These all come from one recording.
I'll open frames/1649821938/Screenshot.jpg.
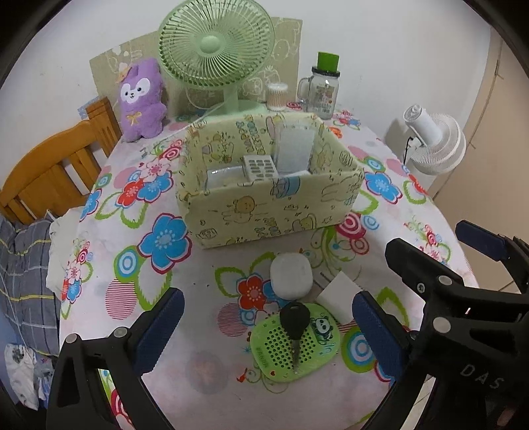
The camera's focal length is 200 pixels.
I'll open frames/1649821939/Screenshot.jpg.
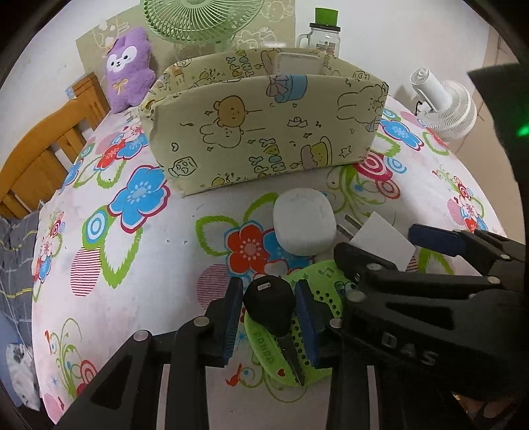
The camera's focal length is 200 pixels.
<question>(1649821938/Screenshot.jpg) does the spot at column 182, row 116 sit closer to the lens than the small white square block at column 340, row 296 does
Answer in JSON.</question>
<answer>{"value": false}</answer>
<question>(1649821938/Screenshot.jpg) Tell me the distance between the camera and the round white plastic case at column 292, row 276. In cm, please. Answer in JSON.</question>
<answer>{"value_cm": 21.3}</answer>
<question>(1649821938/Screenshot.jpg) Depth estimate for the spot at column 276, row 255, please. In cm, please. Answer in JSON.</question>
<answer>{"value_cm": 24.6}</answer>
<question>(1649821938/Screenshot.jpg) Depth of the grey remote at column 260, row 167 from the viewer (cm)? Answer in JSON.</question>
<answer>{"value_cm": 28.6}</answer>
